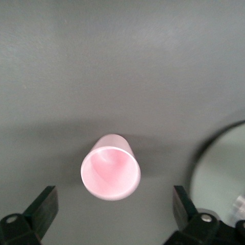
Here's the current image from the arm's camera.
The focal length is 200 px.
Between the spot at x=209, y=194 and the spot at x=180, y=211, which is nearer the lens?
The spot at x=180, y=211 is nearer the lens.
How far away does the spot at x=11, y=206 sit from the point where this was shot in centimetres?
Looks like 36.1 centimeters.
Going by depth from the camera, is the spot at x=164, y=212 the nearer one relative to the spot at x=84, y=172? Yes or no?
No.
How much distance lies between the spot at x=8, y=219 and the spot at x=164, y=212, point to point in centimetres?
Looks like 32.3 centimeters.
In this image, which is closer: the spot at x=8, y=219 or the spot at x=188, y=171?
Should be the spot at x=8, y=219.
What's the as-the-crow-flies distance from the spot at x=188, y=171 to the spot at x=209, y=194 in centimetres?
approx 6.9 centimeters
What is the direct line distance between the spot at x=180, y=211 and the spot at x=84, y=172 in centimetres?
I get 15.1 centimeters.
